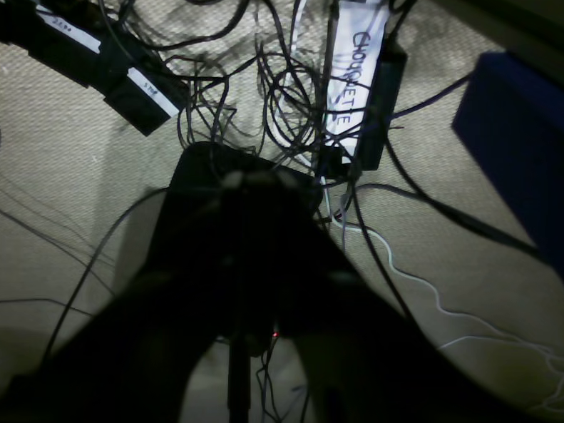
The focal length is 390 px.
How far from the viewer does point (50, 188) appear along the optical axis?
729 mm

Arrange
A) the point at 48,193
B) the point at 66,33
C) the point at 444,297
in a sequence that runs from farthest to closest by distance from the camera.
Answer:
the point at 444,297, the point at 48,193, the point at 66,33

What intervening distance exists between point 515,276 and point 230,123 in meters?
0.760

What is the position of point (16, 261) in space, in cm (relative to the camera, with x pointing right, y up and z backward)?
(-60.1, -11.2, -83.2)

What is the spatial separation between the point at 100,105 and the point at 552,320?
117.7 centimetres

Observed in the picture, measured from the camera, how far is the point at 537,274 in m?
0.944

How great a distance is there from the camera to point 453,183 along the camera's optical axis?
0.778m

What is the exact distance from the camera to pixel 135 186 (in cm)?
73.4

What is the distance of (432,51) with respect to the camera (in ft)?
2.062

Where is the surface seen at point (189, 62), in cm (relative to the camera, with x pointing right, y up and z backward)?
(-14.6, 23.2, -60.5)

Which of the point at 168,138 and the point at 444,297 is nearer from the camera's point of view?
the point at 168,138

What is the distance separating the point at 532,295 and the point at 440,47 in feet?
2.265

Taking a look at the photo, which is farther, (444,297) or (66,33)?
(444,297)

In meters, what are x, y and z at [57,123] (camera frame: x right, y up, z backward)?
(-0.391, 0.152, -0.653)

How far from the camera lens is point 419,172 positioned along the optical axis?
76.1cm

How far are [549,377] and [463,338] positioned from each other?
36.3cm

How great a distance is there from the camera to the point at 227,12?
0.566m

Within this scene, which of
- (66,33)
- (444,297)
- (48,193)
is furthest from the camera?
(444,297)

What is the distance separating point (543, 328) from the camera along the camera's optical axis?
1.054 metres

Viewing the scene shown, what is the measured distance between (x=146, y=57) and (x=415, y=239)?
648mm

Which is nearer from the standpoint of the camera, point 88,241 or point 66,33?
point 66,33

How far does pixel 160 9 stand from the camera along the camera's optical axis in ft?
1.835

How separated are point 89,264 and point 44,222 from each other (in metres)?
0.133
